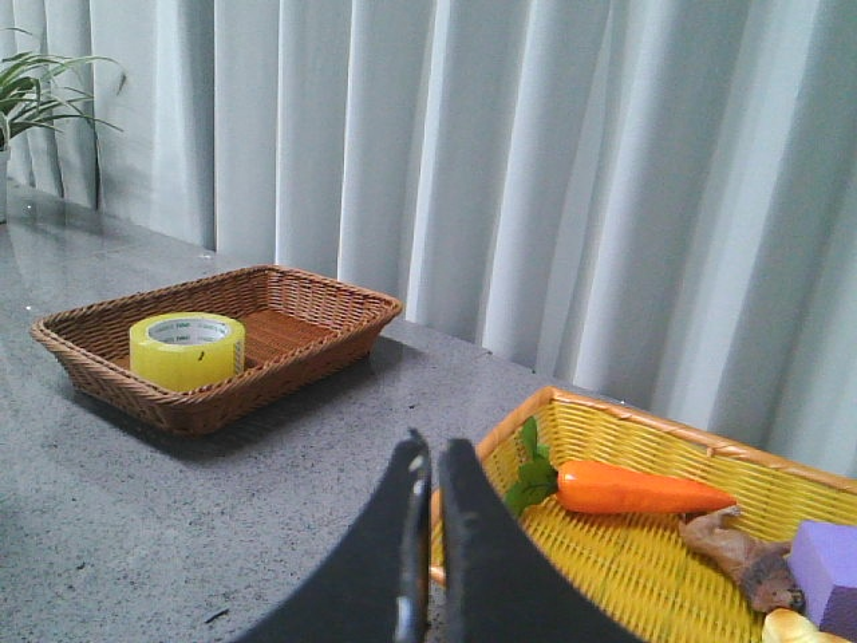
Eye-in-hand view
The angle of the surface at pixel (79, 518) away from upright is 90°.
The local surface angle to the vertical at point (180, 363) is 17°.
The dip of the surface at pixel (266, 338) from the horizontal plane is 1°.
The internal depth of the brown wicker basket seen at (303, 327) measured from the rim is 5.6 centimetres.
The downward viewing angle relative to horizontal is 21°.
